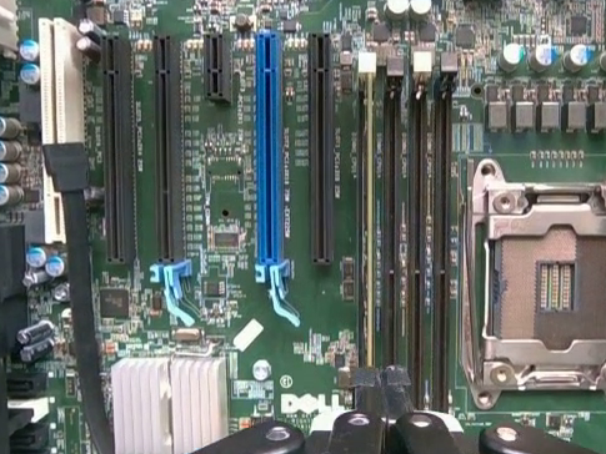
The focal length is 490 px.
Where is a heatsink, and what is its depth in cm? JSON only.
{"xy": [169, 402], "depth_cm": 19.8}
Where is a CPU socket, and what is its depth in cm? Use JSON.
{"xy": [557, 251], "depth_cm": 19.8}
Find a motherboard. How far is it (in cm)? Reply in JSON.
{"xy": [374, 145], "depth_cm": 19.8}
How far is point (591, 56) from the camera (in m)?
0.20
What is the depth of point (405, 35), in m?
0.20
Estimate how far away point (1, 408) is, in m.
0.18
